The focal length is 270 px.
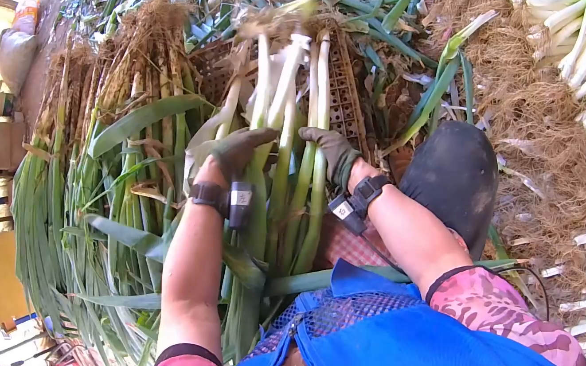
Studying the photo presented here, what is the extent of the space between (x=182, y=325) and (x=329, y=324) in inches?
6.73

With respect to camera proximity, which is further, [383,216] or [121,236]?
[121,236]

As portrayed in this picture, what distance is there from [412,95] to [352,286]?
27.26 inches

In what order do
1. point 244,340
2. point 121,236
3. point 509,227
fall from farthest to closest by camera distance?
1. point 509,227
2. point 121,236
3. point 244,340

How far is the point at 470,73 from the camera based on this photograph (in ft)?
2.020

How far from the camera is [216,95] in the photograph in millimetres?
679

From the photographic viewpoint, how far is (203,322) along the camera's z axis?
28.7 centimetres

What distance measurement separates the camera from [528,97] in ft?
1.402

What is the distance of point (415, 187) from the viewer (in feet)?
1.261

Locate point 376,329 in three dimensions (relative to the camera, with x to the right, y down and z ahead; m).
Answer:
(0.075, 0.131, 0.212)

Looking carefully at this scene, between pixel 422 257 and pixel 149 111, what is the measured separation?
0.556 meters

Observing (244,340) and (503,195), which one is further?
(503,195)

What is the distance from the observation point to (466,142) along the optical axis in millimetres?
316

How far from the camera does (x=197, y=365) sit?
0.687 ft

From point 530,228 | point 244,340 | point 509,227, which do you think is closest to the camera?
point 244,340

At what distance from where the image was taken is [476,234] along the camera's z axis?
0.331 meters

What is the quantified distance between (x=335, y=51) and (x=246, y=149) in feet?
1.135

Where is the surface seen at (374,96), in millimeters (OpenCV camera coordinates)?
(237, -253, 747)

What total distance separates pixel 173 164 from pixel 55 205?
506mm

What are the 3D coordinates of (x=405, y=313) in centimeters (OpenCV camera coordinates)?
(10.7, 12.4, 22.3)

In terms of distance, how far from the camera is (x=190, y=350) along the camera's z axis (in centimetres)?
22.5

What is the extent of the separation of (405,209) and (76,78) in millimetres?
966

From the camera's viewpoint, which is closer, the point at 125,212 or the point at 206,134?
the point at 125,212
